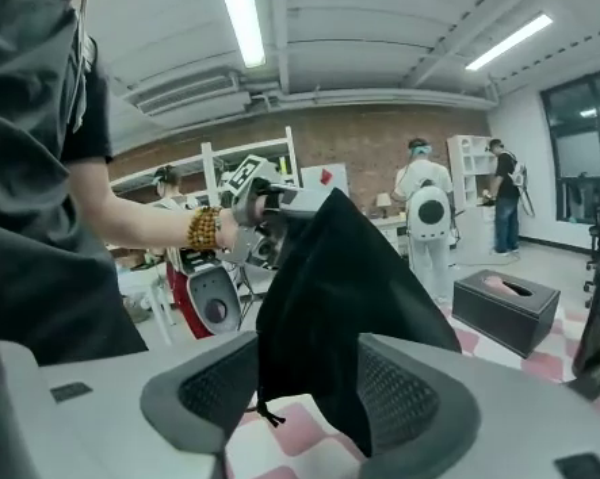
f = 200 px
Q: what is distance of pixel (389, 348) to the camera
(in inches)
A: 3
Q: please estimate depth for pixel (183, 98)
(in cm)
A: 202
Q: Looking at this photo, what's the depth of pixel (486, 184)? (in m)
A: 2.76
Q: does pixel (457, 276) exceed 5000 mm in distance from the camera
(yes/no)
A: No
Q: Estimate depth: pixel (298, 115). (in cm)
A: 286
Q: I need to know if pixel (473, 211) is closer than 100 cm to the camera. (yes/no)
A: No
